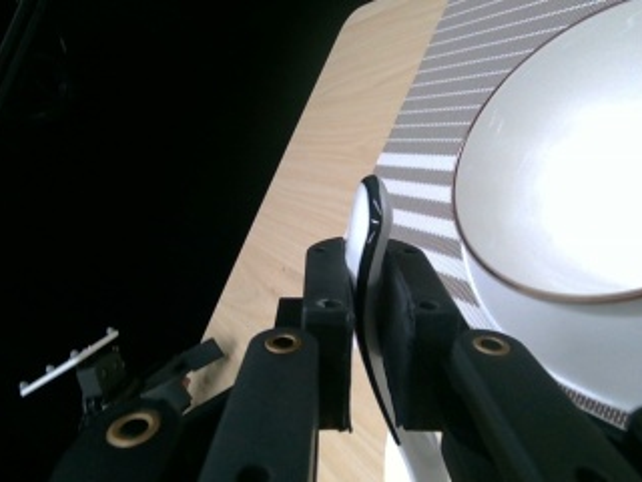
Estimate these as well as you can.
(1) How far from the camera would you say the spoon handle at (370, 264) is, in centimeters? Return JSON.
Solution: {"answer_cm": 8.7}
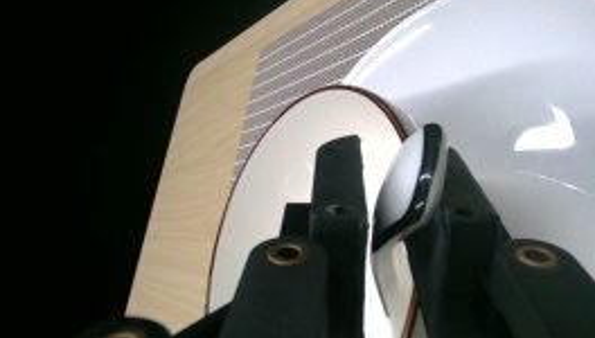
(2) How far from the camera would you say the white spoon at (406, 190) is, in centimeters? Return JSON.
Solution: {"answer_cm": 7.9}
